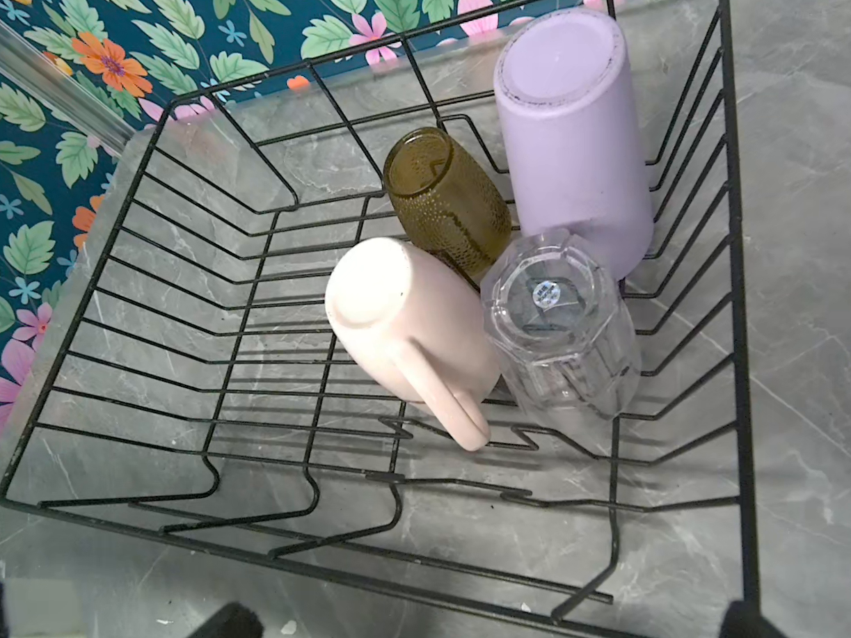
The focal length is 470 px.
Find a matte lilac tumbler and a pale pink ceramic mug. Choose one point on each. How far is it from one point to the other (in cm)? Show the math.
Matte lilac tumbler: pixel (563, 66), depth ≈ 20.7 cm
Pale pink ceramic mug: pixel (401, 307), depth ≈ 22.8 cm
Difference across the image ≈ 12.3 cm
Depth difference = 22.8 - 20.7 = 2.1 cm
Distance = √(difference across the image² + depth difference²) = √(12.3² + 2.1²) = 12.5 cm
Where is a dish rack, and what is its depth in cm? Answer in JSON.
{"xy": [257, 457], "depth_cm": 39.2}
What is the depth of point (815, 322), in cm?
27.9
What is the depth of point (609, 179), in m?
0.236
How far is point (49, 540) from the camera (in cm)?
45.9
